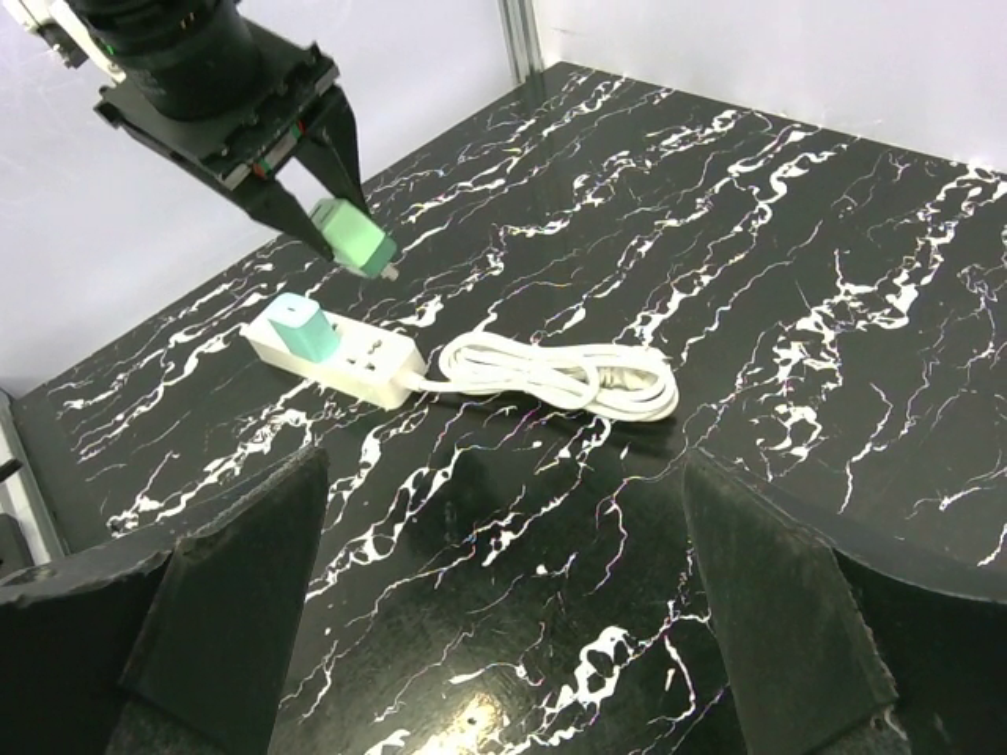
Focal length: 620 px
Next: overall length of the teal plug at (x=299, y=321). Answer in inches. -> 2.3
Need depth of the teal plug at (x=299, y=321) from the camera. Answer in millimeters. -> 446
